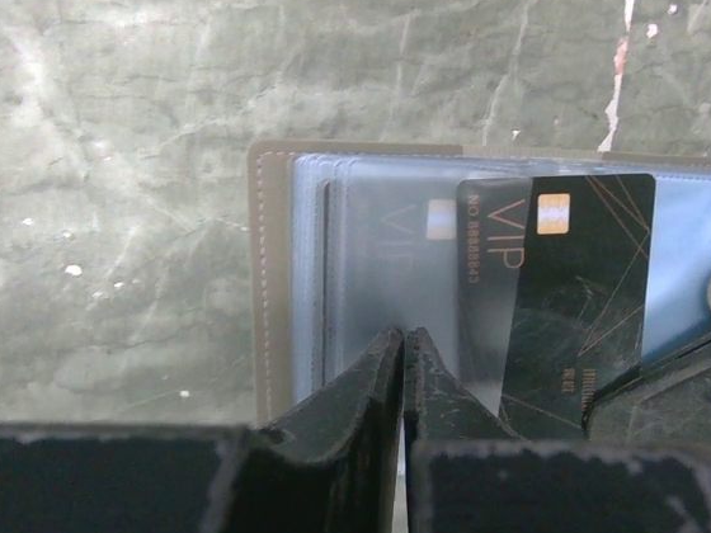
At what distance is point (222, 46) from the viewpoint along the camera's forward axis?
0.141m

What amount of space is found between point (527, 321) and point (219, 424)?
9.9 cm

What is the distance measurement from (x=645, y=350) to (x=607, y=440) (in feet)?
0.096

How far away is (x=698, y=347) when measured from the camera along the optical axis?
0.468 ft

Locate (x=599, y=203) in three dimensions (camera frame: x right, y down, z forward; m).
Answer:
(0.067, -0.017, 0.143)

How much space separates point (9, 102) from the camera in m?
0.139

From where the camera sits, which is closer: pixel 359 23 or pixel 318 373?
pixel 359 23

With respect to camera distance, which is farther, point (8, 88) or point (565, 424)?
point (565, 424)

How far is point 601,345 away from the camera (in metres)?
0.153

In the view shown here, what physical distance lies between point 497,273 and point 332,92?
66 millimetres

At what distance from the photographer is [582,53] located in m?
0.152

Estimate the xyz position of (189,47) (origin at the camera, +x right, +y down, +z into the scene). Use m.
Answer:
(-0.040, -0.054, 0.140)

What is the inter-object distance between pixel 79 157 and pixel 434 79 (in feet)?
0.304

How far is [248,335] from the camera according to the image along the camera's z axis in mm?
162

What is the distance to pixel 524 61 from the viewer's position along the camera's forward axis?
151 millimetres

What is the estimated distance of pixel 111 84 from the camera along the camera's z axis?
0.140m

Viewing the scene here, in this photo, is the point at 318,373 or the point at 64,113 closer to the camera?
the point at 64,113

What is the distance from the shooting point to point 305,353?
165 millimetres

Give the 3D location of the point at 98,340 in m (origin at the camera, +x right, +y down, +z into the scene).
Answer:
(-0.068, 0.020, 0.157)

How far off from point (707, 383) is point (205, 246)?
142 millimetres
